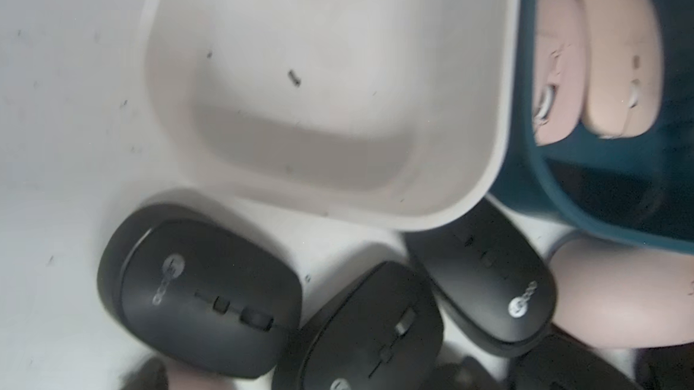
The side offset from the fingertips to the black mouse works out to 0.9 inches right.
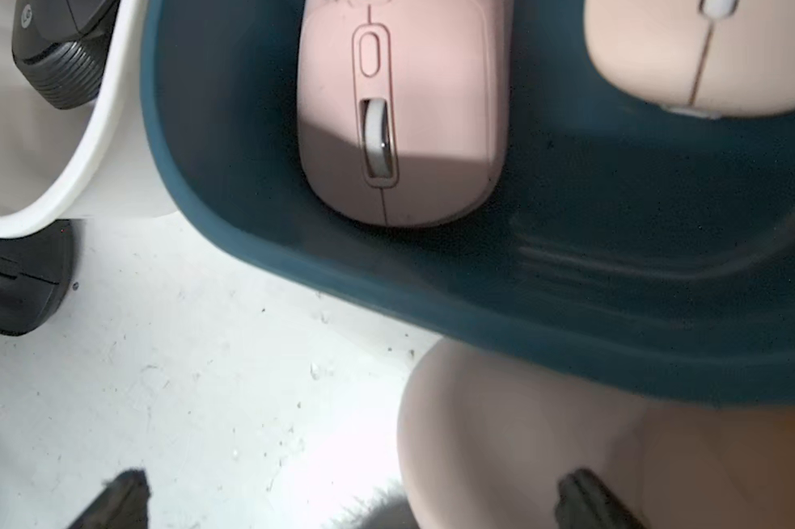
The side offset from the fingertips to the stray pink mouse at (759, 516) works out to 2.7 inches right.
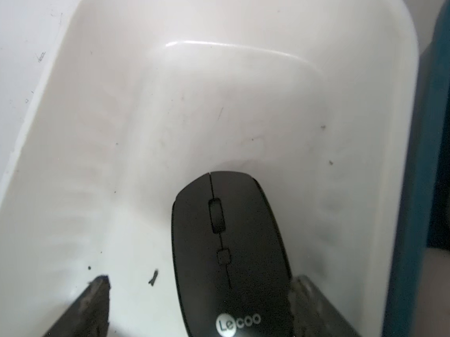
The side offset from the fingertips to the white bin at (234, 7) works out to 0.8 inches right.
